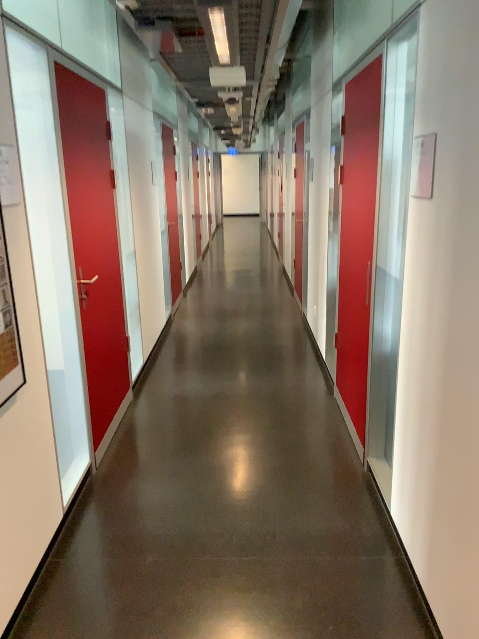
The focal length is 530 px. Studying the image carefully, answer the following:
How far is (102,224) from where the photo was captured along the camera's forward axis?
3205mm

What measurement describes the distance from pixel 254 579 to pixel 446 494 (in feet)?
2.94

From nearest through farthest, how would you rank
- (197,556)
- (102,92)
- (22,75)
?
(22,75) → (197,556) → (102,92)

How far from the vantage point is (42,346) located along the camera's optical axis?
221 cm

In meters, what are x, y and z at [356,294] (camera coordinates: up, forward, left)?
(0.10, 3.04, -0.68)

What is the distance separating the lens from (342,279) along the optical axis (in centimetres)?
321

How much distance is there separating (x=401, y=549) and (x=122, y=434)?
1.88m

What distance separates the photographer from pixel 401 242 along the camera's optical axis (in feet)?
7.92

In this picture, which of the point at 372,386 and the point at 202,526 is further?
the point at 372,386

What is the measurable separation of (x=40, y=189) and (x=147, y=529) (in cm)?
162

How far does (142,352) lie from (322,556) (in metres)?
2.55

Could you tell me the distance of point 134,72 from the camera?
4.17m

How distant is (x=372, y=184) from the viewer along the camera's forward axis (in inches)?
108

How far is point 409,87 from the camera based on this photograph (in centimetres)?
222

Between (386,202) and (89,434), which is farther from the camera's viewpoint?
(89,434)

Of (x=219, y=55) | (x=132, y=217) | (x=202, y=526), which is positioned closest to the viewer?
(x=202, y=526)

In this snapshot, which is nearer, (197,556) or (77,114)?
(197,556)

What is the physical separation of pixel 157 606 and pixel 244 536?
0.54m

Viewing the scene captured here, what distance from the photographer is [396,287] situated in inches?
96.6

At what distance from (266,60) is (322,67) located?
17.3 inches

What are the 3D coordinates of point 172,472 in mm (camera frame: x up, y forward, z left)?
(-879, 2924, 366)

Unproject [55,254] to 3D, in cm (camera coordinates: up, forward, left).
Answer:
(27, 250, 87)

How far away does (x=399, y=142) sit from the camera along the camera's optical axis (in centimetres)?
243
